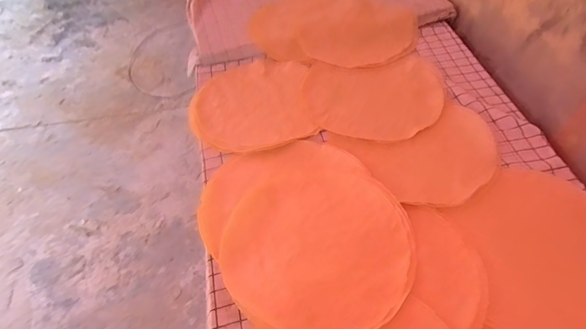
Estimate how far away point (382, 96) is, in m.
0.878
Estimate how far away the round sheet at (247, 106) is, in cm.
90.0
